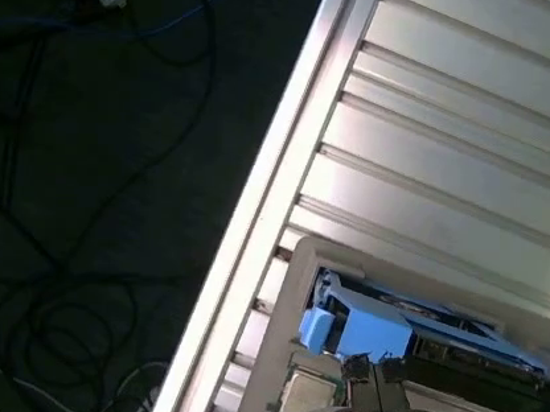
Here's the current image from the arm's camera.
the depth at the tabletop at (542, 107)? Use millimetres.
356
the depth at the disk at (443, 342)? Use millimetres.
211
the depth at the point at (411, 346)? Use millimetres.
210
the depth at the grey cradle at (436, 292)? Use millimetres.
356
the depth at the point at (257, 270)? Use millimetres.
372
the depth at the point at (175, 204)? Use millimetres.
1217
